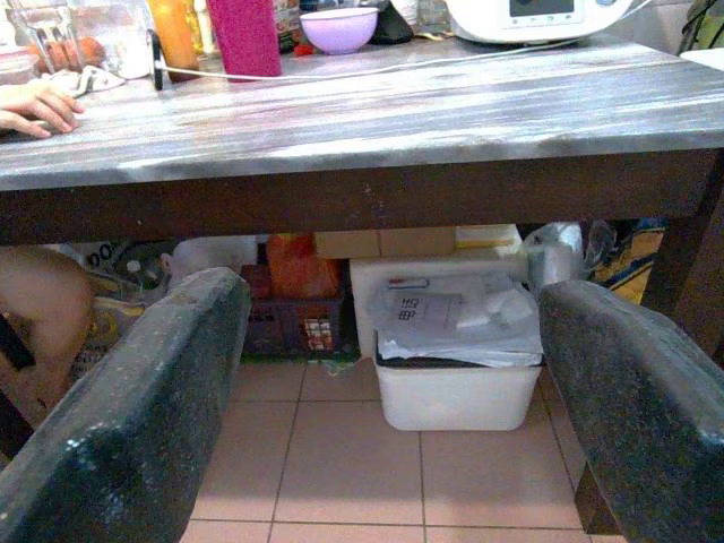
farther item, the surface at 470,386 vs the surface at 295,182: surface at 470,386
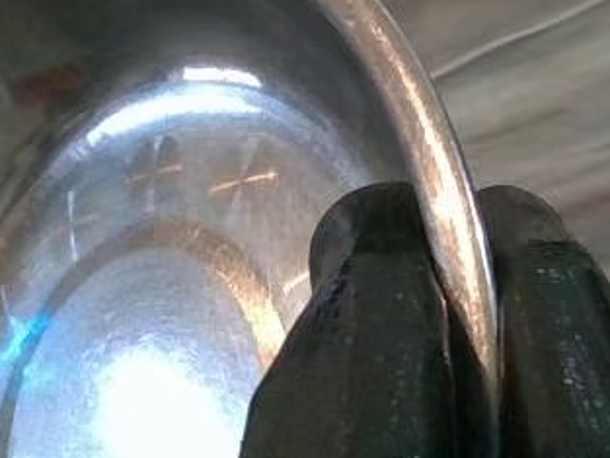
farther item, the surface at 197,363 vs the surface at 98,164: surface at 98,164
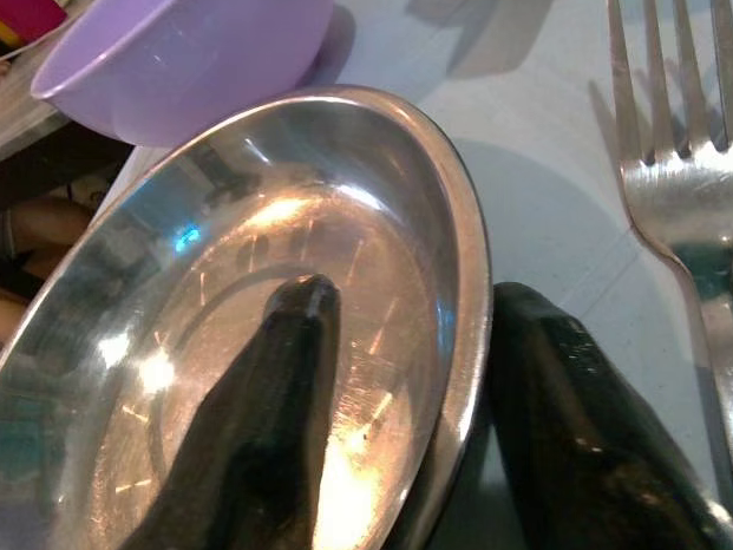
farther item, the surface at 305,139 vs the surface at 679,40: surface at 305,139
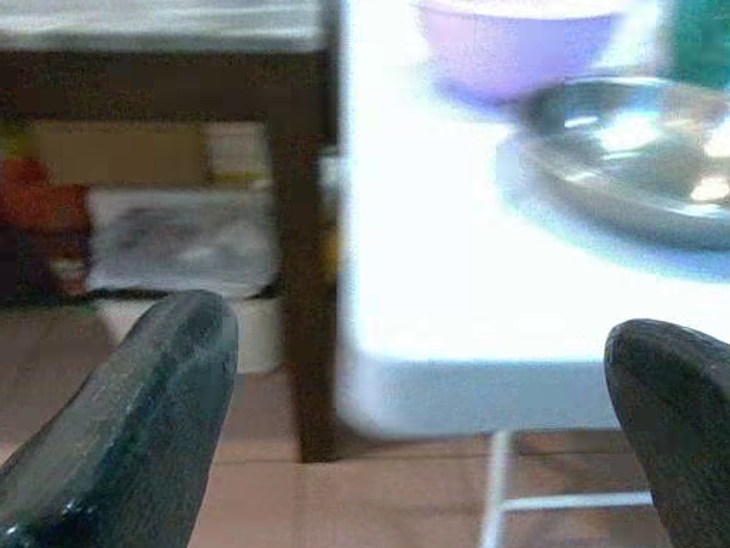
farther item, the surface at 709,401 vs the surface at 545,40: surface at 545,40
